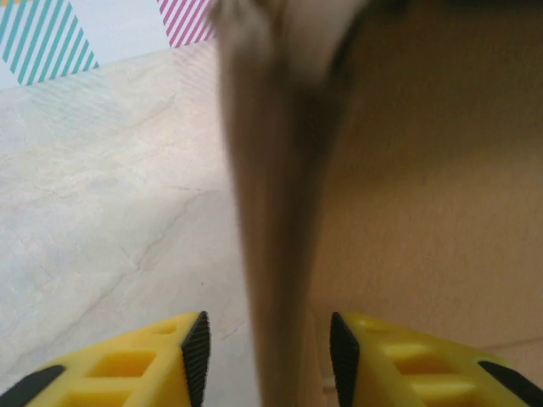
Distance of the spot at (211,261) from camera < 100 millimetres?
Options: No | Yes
No
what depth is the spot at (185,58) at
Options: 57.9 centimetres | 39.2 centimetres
39.2 centimetres
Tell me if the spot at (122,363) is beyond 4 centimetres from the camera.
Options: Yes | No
Yes
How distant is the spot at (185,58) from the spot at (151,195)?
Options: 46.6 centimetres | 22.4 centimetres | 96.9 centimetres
22.4 centimetres
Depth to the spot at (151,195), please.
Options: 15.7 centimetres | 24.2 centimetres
24.2 centimetres
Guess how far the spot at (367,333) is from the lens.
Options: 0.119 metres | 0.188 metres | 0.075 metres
0.075 metres
